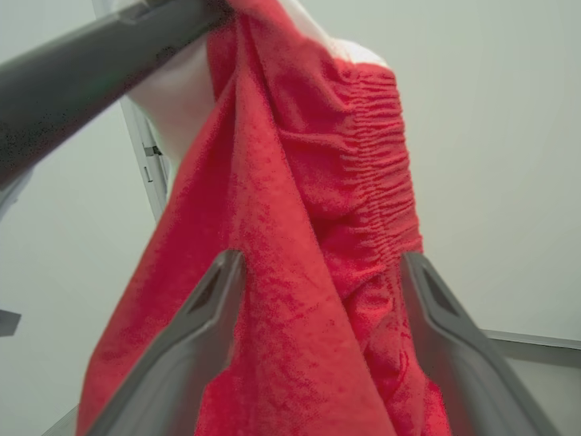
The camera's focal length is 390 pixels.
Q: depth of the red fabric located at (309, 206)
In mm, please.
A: 118
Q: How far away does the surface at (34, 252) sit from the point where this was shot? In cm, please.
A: 67.3
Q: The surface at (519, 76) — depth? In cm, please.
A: 60.6
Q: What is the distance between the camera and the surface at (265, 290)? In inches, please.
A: 4.1
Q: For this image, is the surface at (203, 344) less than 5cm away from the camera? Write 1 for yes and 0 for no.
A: 0
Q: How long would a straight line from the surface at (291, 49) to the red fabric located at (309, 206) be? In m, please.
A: 0.045
